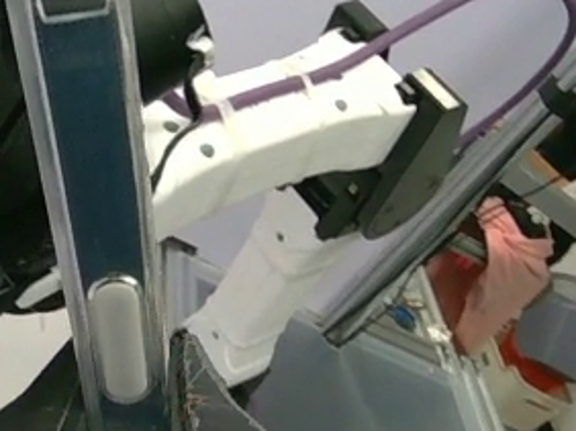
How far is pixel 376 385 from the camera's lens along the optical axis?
3.407ft

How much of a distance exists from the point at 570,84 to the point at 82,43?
2.863 ft

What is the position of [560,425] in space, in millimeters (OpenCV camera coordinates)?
(885, 694, 2756)

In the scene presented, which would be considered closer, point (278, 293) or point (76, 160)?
point (76, 160)

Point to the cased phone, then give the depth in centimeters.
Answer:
(84,166), 7.6 centimeters

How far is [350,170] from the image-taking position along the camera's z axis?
0.471m

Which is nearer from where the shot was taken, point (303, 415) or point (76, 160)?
point (76, 160)

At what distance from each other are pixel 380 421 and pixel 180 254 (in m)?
0.316

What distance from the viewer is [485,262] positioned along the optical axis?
160.2cm

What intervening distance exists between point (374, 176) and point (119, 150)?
41.9 cm

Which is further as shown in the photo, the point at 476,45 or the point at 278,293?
the point at 476,45

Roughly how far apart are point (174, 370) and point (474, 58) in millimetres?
807

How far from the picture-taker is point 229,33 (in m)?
0.836

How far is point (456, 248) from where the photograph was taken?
161.5cm

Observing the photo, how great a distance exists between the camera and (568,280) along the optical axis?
8.990ft

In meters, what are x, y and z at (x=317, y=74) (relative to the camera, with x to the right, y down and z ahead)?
(0.014, -0.075, 0.440)

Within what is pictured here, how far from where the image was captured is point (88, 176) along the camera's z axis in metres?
0.077

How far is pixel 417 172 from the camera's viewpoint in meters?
0.484
